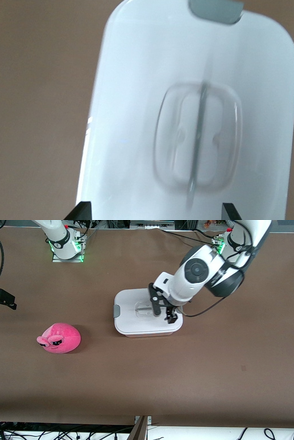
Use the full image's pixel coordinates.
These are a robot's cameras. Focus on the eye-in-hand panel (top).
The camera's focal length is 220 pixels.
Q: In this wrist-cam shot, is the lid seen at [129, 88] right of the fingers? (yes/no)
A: No
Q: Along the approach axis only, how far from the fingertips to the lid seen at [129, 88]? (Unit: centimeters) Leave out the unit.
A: 10.1
